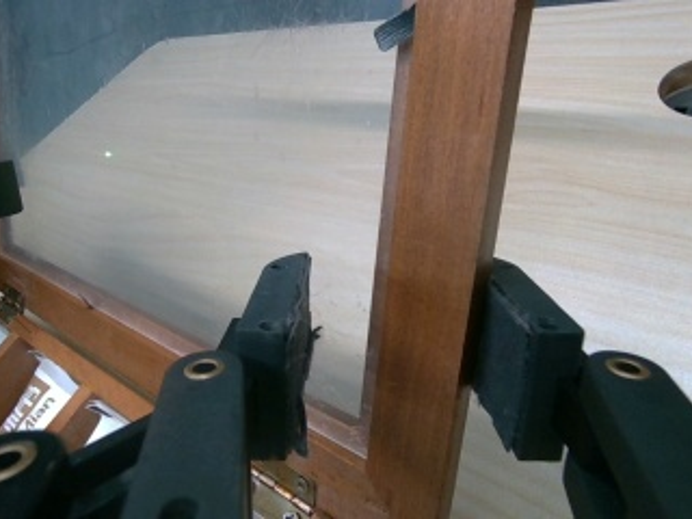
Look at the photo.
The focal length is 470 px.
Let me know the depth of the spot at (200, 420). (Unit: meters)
The depth is 0.058m.
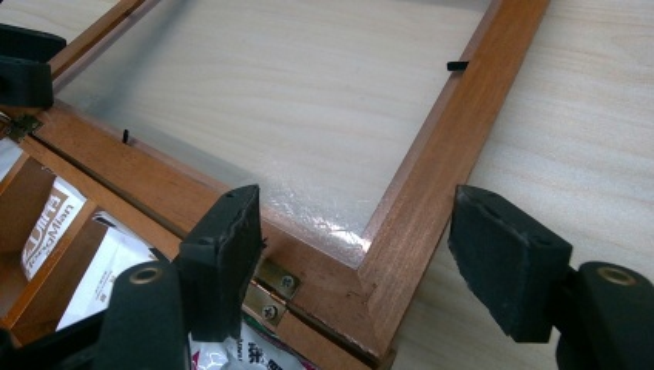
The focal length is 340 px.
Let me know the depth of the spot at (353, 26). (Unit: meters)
The depth is 0.198m.
